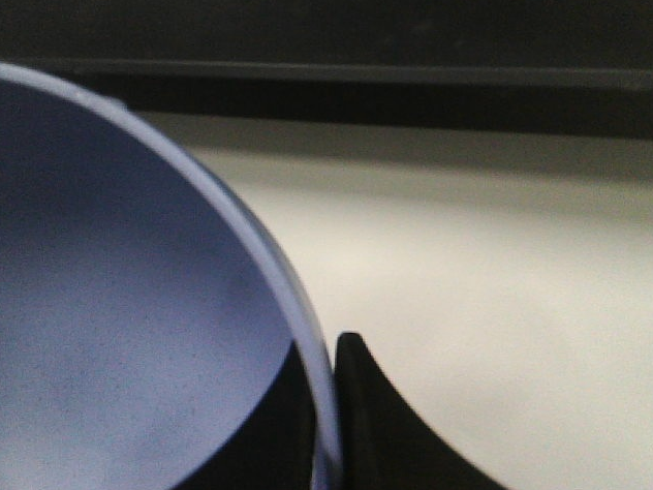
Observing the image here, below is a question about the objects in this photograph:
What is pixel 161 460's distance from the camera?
0.489 feet

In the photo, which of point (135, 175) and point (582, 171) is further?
point (582, 171)

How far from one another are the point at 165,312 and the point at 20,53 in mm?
247

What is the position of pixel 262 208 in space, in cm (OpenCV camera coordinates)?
(-4.3, -2.5, 34.5)

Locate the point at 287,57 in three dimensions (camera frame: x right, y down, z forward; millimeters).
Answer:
(-20, -98, 262)

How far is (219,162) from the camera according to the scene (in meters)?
0.348

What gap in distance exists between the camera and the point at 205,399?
0.483 feet

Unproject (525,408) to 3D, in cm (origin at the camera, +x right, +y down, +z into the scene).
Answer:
(12.6, 10.4, 32.5)

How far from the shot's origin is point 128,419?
151 millimetres

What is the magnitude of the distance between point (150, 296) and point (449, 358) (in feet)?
0.767

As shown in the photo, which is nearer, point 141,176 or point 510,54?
point 141,176

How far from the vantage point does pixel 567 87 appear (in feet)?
0.726

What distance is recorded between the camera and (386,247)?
32.7cm

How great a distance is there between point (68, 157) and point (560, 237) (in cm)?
26.2

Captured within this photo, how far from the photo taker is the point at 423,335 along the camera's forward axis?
333mm

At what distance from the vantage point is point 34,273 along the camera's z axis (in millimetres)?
148

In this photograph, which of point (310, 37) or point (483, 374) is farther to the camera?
point (483, 374)

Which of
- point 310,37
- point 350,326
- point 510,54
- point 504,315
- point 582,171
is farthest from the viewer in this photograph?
point 350,326

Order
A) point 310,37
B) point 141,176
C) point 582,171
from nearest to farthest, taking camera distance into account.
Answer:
1. point 141,176
2. point 310,37
3. point 582,171

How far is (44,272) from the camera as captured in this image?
5.85 inches

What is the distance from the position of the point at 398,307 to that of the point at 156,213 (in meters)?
0.222

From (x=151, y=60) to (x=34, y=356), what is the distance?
0.611ft

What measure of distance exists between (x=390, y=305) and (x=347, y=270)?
0.036 metres
